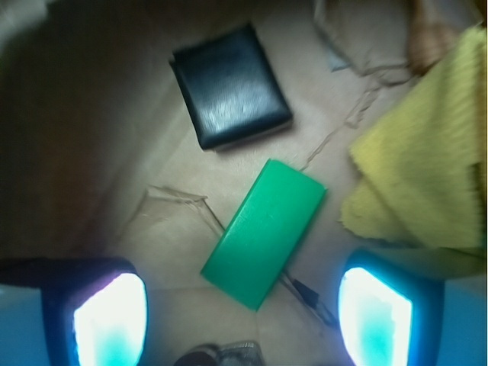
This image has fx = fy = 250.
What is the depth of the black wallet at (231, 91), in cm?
11.4
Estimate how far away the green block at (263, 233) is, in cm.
10.9
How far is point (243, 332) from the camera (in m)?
0.123
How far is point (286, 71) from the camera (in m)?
0.124
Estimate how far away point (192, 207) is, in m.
0.133
